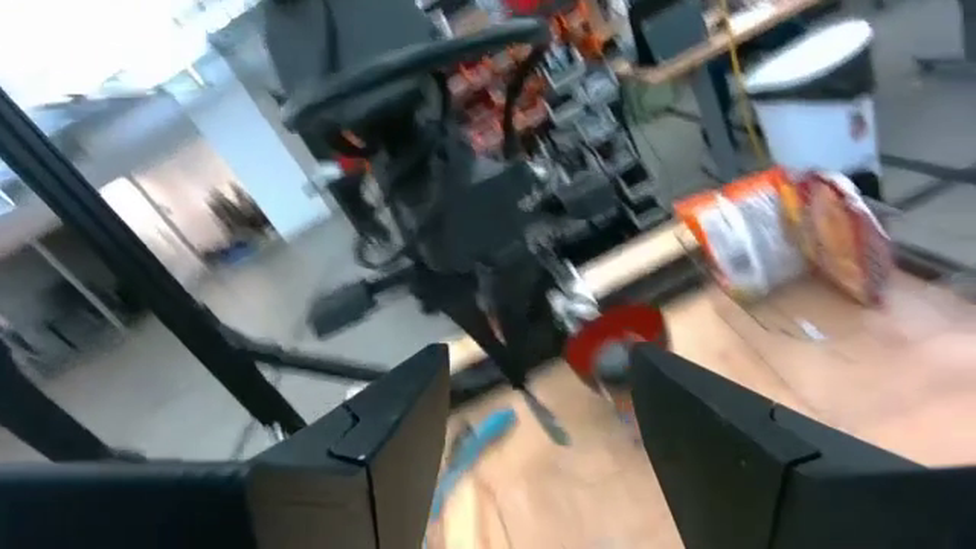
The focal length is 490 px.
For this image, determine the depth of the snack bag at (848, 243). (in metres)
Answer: 0.448 metres
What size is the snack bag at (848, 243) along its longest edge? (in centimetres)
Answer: 13.6 centimetres
